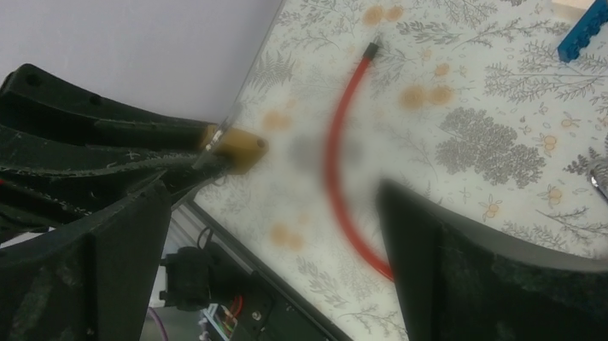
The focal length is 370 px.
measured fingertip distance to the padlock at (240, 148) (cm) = 5
